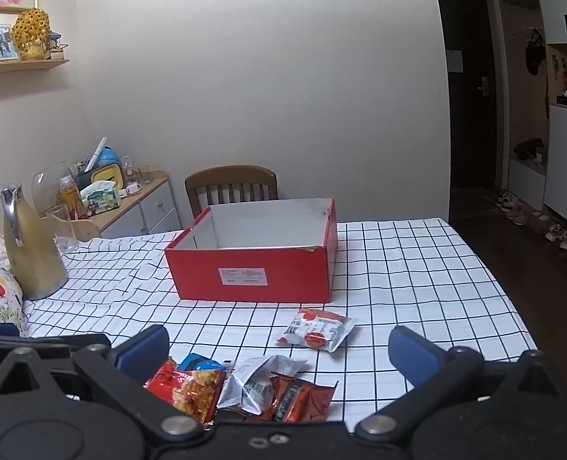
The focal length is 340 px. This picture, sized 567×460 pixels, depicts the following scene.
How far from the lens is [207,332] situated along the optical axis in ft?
1.675

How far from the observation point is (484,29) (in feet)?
7.487

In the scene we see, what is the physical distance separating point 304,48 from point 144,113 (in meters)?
0.764

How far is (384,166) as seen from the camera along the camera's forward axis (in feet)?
4.632

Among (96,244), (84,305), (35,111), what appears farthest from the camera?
(35,111)

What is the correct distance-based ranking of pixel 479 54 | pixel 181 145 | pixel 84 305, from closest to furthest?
pixel 84 305 → pixel 181 145 → pixel 479 54

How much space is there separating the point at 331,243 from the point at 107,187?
0.946 meters

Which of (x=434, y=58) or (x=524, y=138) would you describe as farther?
(x=524, y=138)

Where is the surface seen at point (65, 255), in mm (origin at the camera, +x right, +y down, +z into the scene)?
(-661, 68, 870)

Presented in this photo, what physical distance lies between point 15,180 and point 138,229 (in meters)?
0.534

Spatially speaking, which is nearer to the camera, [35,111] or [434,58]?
[35,111]

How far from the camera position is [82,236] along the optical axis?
95.7 cm

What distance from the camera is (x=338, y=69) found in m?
1.259

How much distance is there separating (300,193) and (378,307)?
3.373ft

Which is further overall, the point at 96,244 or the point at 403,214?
the point at 403,214

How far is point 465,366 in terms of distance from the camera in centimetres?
7.3

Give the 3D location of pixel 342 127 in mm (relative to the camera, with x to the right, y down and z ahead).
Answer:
(246, -433, 1361)

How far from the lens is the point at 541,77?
2.071m

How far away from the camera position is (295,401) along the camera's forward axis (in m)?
0.311

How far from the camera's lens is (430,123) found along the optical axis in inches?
51.38

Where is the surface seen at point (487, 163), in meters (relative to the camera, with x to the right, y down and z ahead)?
(1.969, -0.670, 2.810)

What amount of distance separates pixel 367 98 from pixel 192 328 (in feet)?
3.800

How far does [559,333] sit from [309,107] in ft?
5.260
